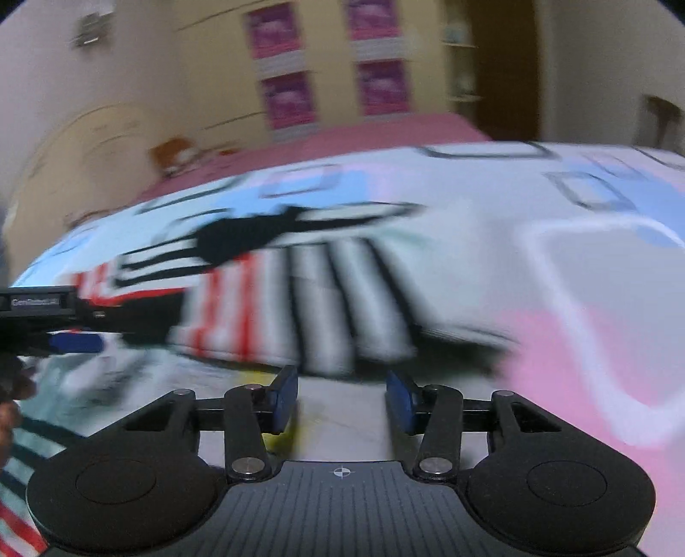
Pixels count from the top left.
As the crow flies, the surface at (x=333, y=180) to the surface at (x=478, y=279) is 11.2 inches.
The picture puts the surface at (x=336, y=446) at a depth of 5.8 inches.
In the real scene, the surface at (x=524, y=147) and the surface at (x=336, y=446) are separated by 22.3 inches, point to point.
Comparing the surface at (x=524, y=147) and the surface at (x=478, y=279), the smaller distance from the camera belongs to the surface at (x=478, y=279).
